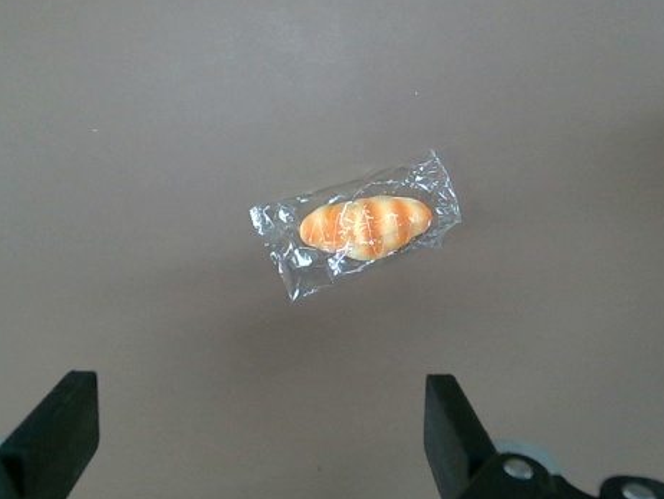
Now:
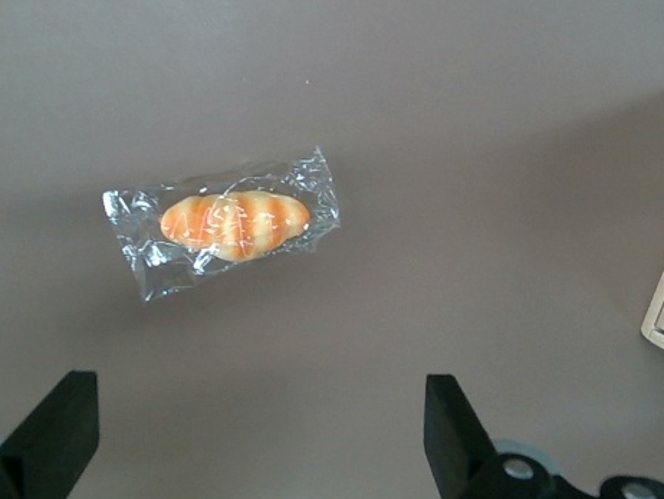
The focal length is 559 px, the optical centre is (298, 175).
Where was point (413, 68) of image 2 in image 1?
[515, 66]
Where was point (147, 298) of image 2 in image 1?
[293, 297]
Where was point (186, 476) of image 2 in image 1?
[342, 465]
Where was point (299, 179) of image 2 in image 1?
[418, 180]
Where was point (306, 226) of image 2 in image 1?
[429, 223]
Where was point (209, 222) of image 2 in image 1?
[341, 225]
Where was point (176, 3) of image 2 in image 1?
[294, 41]
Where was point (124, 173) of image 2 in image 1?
[266, 191]
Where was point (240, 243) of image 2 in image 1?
[370, 242]
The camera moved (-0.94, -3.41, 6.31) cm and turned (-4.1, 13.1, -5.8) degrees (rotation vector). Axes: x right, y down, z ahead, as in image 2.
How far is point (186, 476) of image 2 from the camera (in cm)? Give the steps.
Same point in image 1: (342, 465)
Lens distortion: small
With the camera's turn undone = (342, 465) rotated by (4.1, -13.1, 5.8) degrees = (187, 416)
Disparity in y = 416 - 476 = -60 px
Pixels from centre = 416 - 175 = 241 px
Depth = (focal length * move down - pixels from centre * move ahead) / disparity = (559 * (-3.41) - 241 * 6.31) / (-60) = (-1906.19 - 1520.71) / (-60) = -3426.9 / (-60) = 57.1 cm
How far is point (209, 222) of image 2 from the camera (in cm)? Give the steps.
Same point in image 1: (341, 225)
Lens distortion: small
With the camera's turn undone = (341, 225) rotated by (4.1, -13.1, 5.8) degrees = (209, 183)
Disparity in y = 183 - 222 = -39 px
Pixels from centre = 183 - 175 = 8 px
Depth = (focal length * move down - pixels from centre * move ahead) / disparity = (559 * (-3.41) - 8 * 6.31) / (-39) = (-1906.19 - 50.48) / (-39) = -1956.67 / (-39) = 50.2 cm
